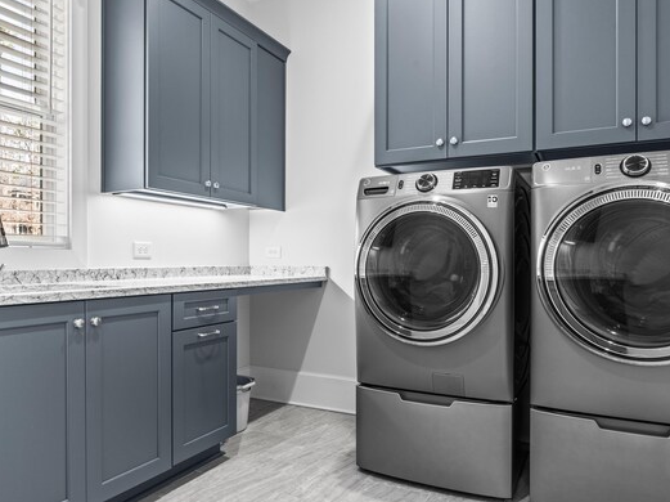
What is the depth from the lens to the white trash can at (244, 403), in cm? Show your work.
Edge pixels: (244, 375), (243, 430)
Actual size across the view: about 32.9 cm
Apparent size = sqrt((244 - 243)^2 + (430 - 375)^2) = 55 px
Focal length: about 500 px
Depth = focal length * actual size / apparent size = 500 * 32.9 / 55 = 299.1 cm
